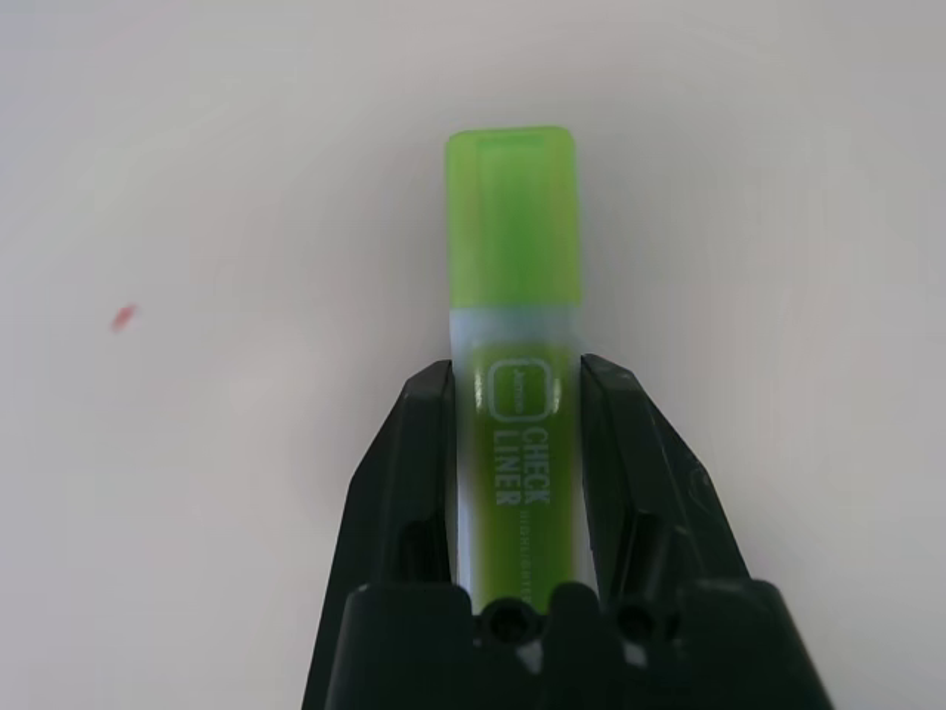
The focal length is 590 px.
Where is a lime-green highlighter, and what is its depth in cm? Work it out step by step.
Position in the image: (510, 178)
Edges: (454, 373), (576, 368)
Span in the image = √((576 − 454)² + (373 − 368)²) = 122 px
Actual span ≈ 2.3 cm
Depth = focal length × actual span / span in the image = 590 × 2.3 / 122 = 11.1 cm
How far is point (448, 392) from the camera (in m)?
0.10
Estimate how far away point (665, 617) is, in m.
0.06
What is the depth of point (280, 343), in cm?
15.0
